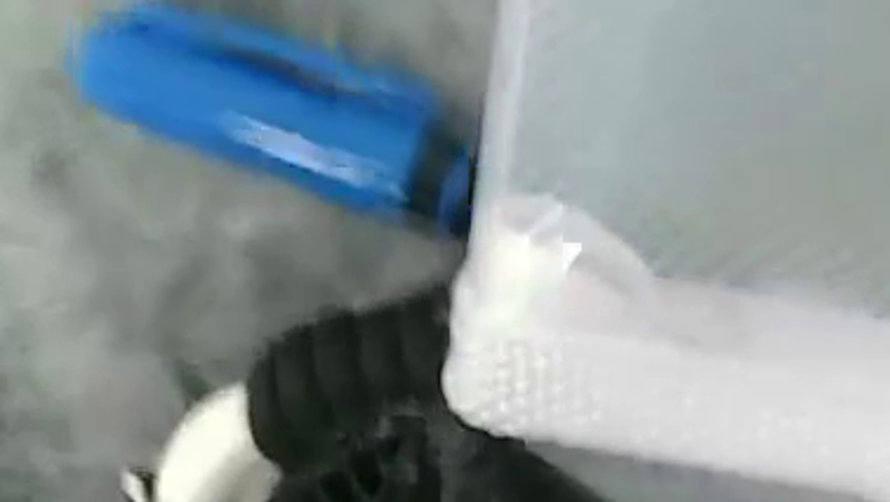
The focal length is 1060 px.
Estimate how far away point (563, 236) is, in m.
0.123
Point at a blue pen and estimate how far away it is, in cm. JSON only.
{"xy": [243, 93], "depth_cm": 12.2}
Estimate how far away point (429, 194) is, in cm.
12.2
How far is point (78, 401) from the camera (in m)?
0.145
